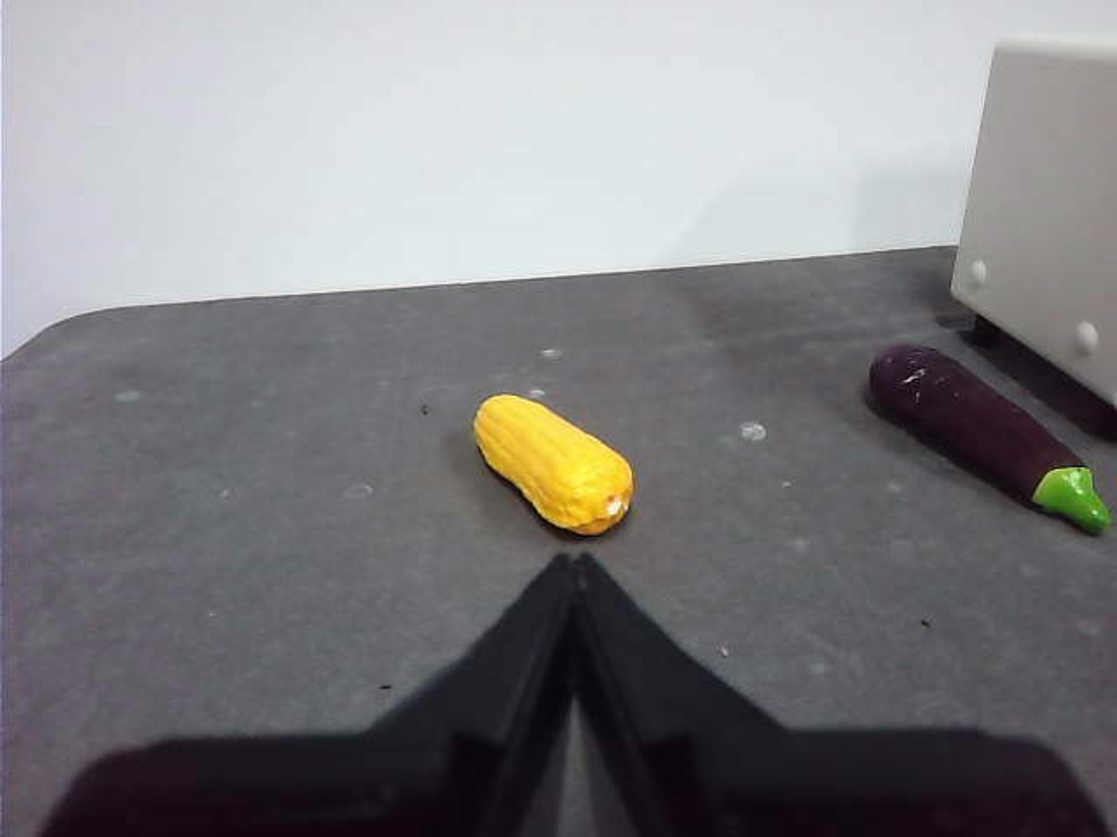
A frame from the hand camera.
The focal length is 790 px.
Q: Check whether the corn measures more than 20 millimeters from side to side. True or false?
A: True
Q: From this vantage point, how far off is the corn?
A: 382 millimeters
